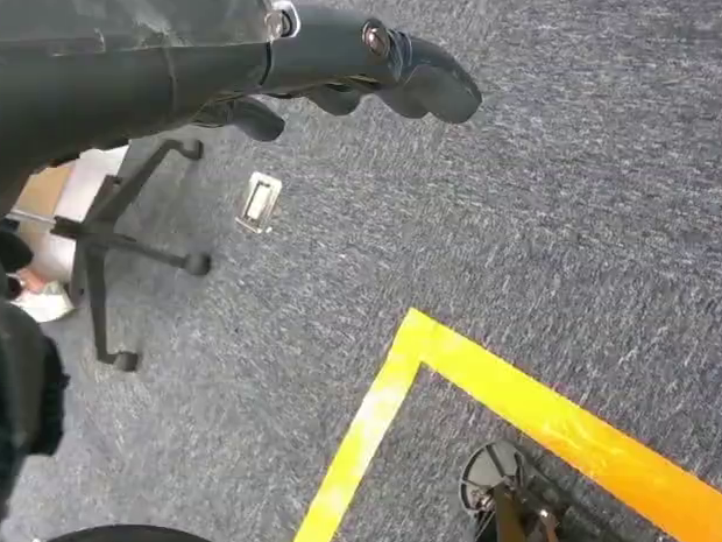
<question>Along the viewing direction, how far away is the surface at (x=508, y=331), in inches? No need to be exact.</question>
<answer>21 inches</answer>
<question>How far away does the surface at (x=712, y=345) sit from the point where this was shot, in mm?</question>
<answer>421 millimeters</answer>
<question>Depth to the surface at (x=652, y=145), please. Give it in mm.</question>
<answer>475 millimeters</answer>
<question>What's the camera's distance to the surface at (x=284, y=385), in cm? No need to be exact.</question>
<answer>72 centimeters</answer>
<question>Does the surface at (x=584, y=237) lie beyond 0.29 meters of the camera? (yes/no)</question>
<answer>Yes</answer>
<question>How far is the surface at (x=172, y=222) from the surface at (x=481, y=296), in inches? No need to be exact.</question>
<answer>26 inches</answer>
